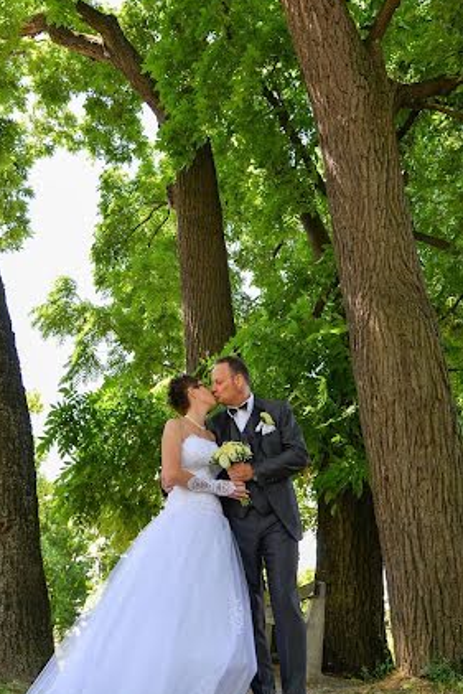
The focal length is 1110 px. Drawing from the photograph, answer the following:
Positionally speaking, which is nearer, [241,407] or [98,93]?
[241,407]

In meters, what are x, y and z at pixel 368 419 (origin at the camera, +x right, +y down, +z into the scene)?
(1.04, 0.55, 8.45)

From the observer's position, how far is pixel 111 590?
678cm

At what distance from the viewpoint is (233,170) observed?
47.9 ft

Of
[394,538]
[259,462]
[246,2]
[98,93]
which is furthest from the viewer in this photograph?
[98,93]

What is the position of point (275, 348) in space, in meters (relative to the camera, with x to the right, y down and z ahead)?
(0.47, 0.02, 11.85)

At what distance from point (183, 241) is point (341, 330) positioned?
3.08 m

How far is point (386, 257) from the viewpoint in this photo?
28.3ft

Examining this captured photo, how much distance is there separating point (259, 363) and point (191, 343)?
174 cm

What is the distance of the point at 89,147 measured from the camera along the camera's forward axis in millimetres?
18272

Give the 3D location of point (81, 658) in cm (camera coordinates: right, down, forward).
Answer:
(-89, 184, 663)

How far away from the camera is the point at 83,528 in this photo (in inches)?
559

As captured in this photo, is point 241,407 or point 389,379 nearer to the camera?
point 241,407

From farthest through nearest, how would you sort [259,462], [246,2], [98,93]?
[98,93] → [246,2] → [259,462]

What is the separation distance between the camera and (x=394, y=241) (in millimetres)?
8695

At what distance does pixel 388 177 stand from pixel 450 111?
7.07 feet

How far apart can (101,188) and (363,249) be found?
12243 millimetres

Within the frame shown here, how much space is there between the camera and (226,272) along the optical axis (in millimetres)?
13714

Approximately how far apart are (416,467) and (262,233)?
24.8ft

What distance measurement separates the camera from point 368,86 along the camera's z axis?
9.05m

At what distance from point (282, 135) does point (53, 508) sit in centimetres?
526

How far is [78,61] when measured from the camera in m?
17.4

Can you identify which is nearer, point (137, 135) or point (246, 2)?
point (246, 2)
